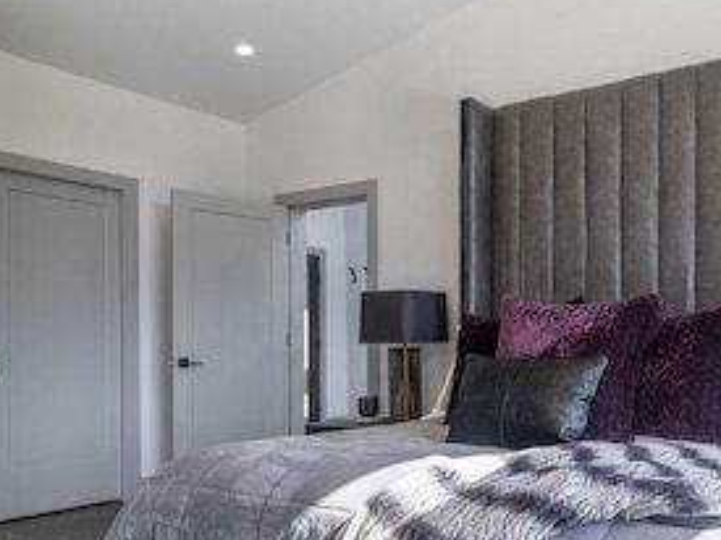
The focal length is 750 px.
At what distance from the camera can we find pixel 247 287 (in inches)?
211

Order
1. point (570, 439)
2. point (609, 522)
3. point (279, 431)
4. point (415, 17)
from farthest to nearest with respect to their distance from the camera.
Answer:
point (279, 431) > point (415, 17) > point (570, 439) > point (609, 522)

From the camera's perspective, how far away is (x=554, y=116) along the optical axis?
3.72m

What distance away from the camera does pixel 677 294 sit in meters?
3.19

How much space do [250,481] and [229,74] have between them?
3.53 metres

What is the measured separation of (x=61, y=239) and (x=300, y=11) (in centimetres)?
199

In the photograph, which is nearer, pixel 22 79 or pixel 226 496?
pixel 226 496

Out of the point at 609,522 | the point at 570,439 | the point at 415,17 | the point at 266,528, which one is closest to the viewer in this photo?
the point at 609,522

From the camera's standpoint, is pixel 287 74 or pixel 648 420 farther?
pixel 287 74

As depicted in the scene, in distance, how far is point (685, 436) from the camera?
90.3 inches

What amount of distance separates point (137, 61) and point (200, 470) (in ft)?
10.9

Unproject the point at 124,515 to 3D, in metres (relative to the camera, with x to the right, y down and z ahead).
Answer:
(-0.67, 0.73, 2.30)

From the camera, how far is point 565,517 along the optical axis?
138 centimetres

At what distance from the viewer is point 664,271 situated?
325cm

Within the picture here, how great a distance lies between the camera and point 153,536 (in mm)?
2178

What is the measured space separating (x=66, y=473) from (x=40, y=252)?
1321 millimetres

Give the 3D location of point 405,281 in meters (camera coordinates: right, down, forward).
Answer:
(0.29, 0.08, 4.54)

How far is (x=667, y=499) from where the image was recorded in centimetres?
141

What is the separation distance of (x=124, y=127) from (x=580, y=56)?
2.91 m

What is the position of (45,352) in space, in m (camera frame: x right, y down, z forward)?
(-1.79, 0.52, 4.86)

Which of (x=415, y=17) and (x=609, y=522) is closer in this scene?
(x=609, y=522)

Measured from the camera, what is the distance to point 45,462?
15.7 feet

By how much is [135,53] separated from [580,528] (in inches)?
165
